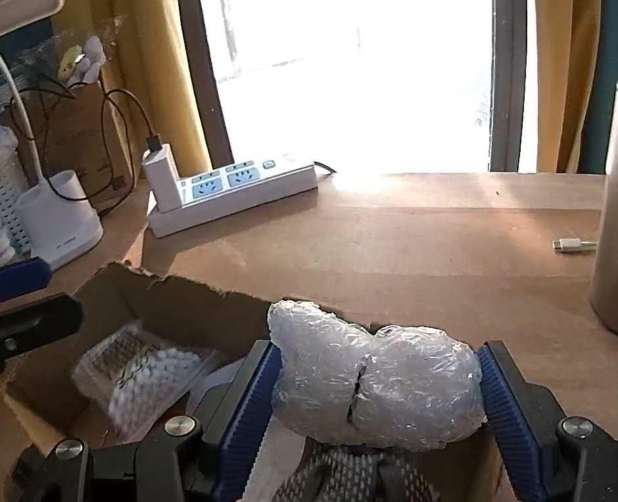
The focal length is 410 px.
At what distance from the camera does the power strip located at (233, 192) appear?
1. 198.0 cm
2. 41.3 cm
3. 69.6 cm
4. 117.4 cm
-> 2. 41.3 cm
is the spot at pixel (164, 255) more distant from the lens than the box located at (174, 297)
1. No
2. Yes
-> 2. Yes
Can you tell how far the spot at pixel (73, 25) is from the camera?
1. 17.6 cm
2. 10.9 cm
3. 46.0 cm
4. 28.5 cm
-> 3. 46.0 cm
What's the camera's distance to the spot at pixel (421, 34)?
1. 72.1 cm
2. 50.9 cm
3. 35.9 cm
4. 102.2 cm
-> 4. 102.2 cm
